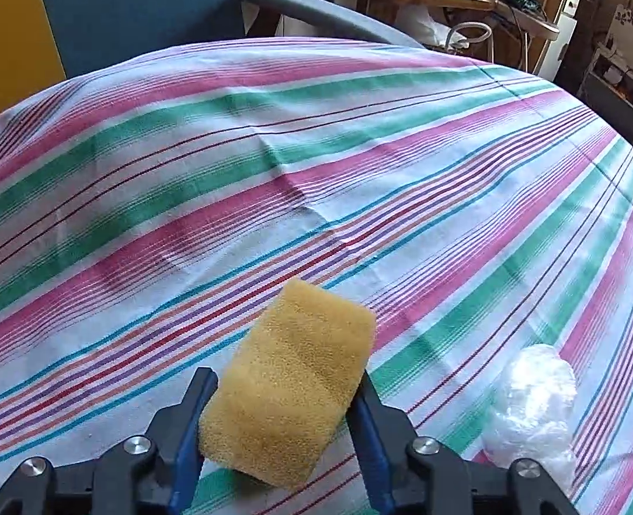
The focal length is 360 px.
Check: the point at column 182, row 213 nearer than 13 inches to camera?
Yes
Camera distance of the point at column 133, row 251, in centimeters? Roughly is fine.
The depth is 17 centimeters.
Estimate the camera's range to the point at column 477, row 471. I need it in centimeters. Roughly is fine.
Estimated at 7 centimeters.
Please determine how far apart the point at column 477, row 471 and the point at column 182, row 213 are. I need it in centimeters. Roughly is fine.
~17 centimeters
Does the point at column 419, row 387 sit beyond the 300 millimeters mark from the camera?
No
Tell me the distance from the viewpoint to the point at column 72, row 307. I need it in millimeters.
Roughly 149 millimeters from the viewpoint.
